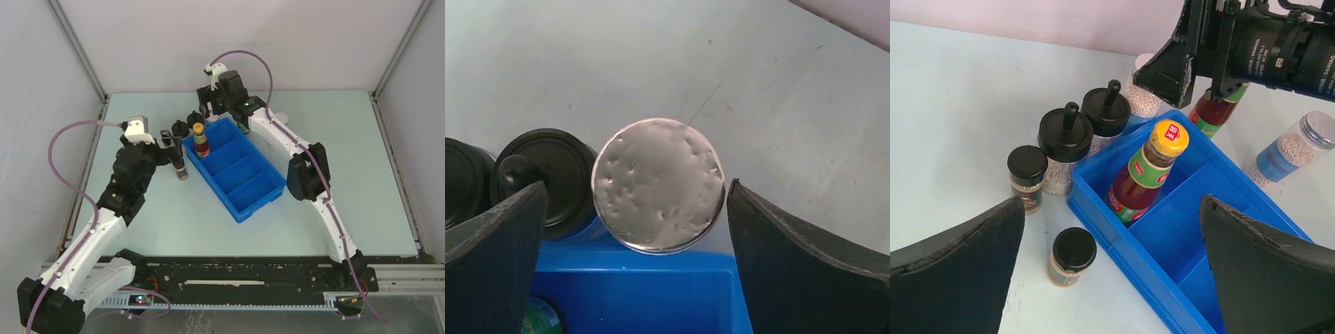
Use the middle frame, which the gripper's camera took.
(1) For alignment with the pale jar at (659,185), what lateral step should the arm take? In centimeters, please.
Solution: Right: 1.0cm.
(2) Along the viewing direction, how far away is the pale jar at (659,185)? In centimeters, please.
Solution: 15.3cm.
